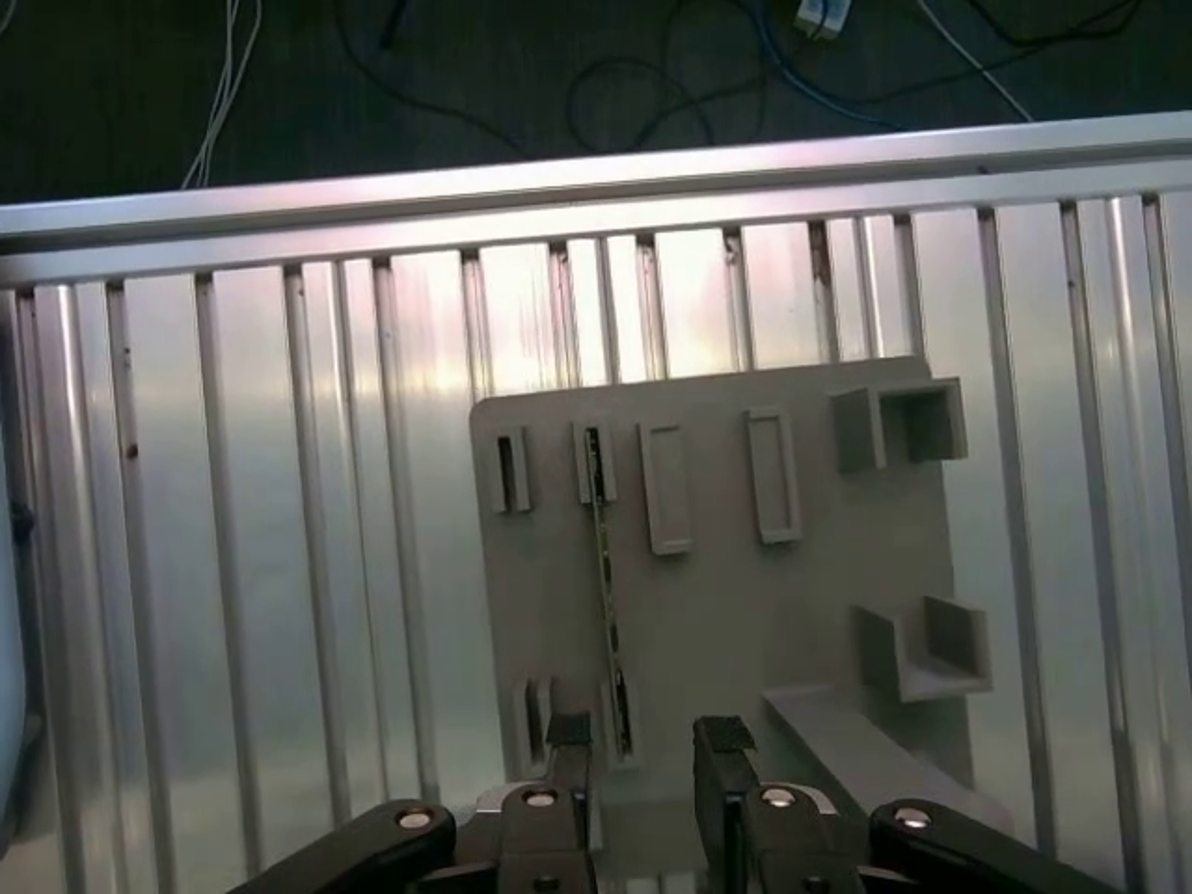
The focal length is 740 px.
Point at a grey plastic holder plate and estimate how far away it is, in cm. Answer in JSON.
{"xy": [747, 548], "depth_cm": 32.5}
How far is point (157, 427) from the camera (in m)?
0.327
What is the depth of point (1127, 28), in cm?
121.2
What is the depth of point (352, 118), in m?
1.144
